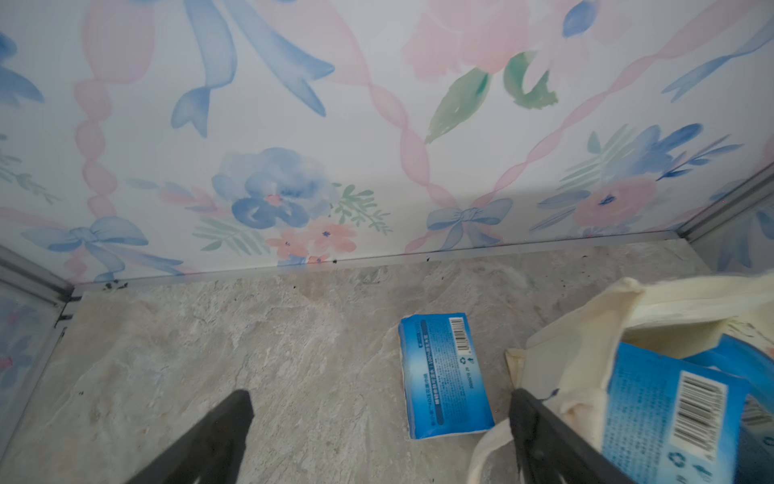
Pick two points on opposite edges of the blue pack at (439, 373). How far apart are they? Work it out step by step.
Real span ≈ 9.3 cm
Edge pixels: (403, 378), (479, 369)
Span in the image = sqrt((479 - 403)^2 + (378 - 369)^2) = 77 px
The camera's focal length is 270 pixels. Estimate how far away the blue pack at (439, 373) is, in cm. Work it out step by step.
Depth = focal length * real span / span in the image = 270 * 9.3 / 77 = 32.6 cm
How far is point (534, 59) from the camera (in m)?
0.276
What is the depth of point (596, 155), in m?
0.387
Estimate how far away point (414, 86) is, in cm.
28.2
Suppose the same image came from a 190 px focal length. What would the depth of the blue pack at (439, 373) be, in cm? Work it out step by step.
Depth = focal length * real span / span in the image = 190 * 9.3 / 77 = 22.9 cm
